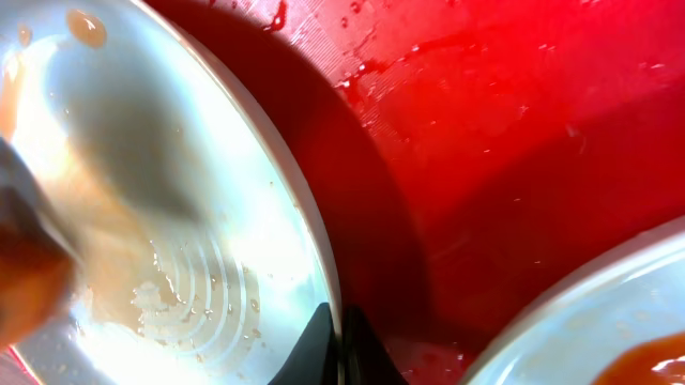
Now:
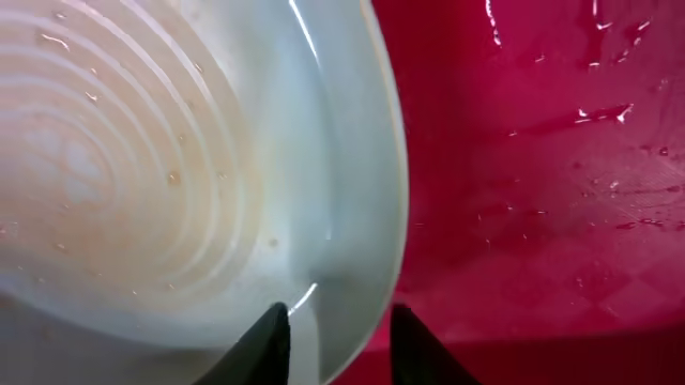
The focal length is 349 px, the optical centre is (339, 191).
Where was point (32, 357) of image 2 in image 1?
out of view
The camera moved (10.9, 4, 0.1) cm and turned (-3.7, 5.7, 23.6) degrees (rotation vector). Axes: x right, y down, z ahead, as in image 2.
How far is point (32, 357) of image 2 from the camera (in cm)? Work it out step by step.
Match in image 1: out of view, so can't triangulate
Depth by eye: about 13.8 cm
